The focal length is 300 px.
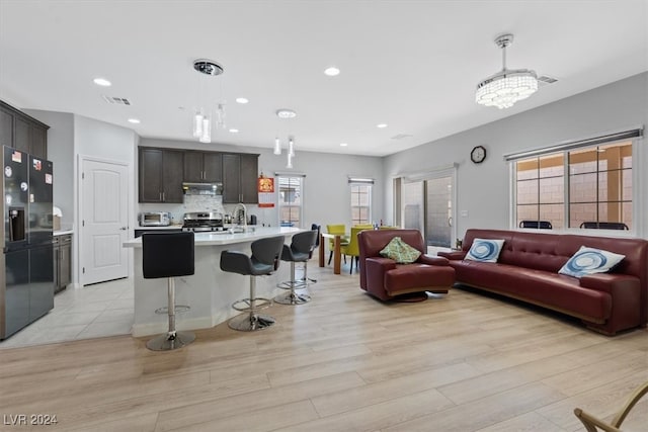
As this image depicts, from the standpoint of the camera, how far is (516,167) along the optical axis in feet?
16.7

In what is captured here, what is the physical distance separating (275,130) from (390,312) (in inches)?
156

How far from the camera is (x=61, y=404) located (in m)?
1.93

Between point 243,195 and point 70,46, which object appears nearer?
point 70,46

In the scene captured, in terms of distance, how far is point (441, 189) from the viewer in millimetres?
6816

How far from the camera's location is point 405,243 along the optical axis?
4.58 meters

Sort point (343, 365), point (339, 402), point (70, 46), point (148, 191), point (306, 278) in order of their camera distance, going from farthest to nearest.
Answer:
1. point (148, 191)
2. point (306, 278)
3. point (70, 46)
4. point (343, 365)
5. point (339, 402)

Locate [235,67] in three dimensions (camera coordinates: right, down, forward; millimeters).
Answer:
(-965, -1622, 3285)

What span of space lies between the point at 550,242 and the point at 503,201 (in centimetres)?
126

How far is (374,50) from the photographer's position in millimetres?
2949

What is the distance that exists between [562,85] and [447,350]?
3653mm

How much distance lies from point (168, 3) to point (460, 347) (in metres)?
3.70

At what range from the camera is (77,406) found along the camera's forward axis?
1.91m

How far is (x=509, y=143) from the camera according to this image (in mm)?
5078

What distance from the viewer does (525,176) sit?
16.4 feet

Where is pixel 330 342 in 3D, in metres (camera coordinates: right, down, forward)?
(0.06, 1.18, 2.81)

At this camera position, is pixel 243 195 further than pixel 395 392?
Yes

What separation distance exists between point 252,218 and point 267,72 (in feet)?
14.0

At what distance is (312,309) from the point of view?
12.3ft

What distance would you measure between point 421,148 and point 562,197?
3216 millimetres

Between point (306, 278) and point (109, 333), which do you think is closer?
point (109, 333)

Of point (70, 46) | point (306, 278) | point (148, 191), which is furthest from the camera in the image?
point (148, 191)

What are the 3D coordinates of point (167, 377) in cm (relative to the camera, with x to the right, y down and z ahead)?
(-115, 119, 222)
